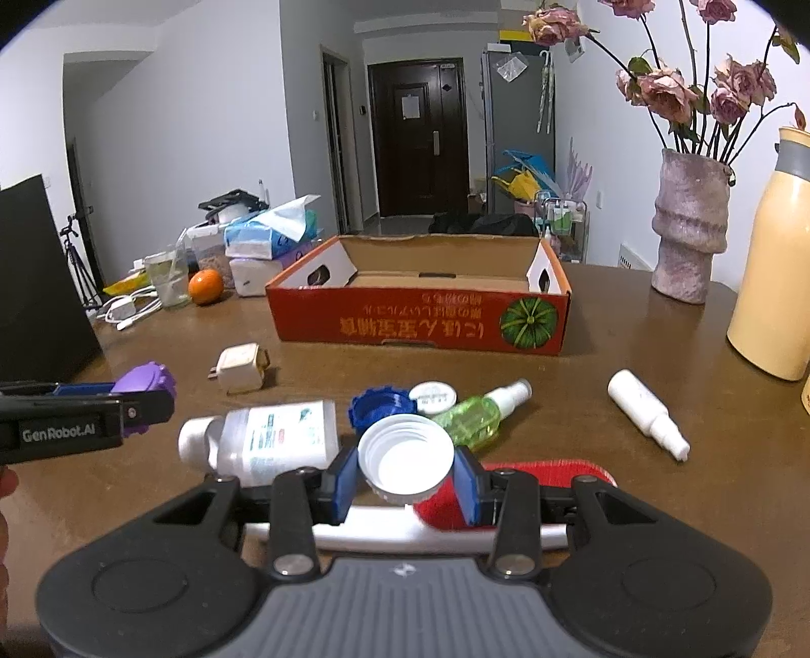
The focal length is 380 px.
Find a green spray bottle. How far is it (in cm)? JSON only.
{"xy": [479, 412], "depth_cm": 27.0}
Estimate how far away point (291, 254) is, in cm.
57.1
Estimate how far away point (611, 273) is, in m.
0.587
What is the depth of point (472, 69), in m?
3.432
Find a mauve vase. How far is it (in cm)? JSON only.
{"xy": [691, 229], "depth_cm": 41.4}
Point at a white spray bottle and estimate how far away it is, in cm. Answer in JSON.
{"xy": [644, 412], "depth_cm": 26.0}
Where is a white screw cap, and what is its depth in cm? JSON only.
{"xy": [405, 456], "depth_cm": 14.5}
